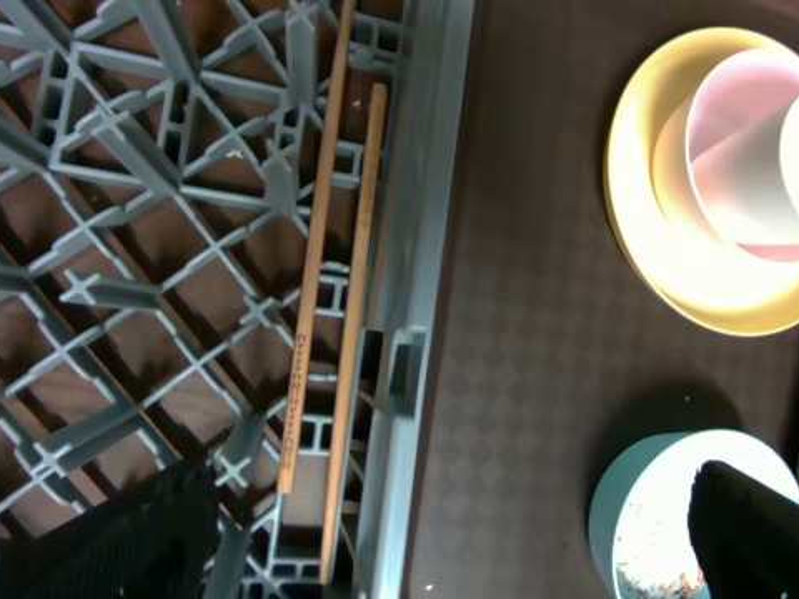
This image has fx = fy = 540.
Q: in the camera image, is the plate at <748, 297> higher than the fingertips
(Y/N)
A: Y.
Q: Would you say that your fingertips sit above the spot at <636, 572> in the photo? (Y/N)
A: Y.
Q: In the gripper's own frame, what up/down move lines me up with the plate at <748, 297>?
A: 0.071 meters down.
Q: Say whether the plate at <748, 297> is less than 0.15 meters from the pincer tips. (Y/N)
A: N.
